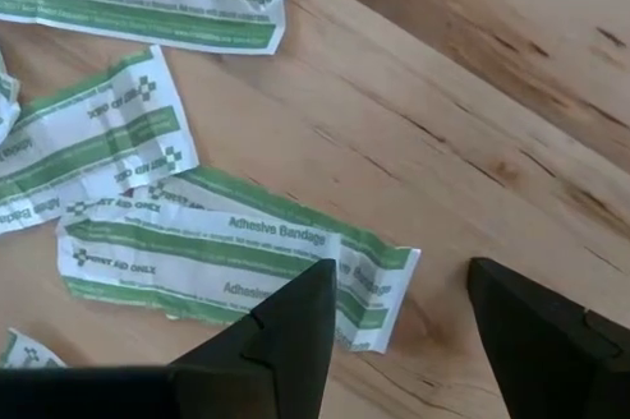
If the green-white strip sachet @ 377,265 tows the green-striped strip @ 19,3 behind it, which way is the pair heading in the image, right or left?
Right.
Would the green-striped strip @ 19,3 have a smaller row number than the green-white strip sachet @ 377,265 in an image array where row 0 is the top?
Yes.
If the image's left-right axis were reversed, which side of the green-white strip sachet @ 377,265 would the green-striped strip @ 19,3 be on: left or right?
Right.
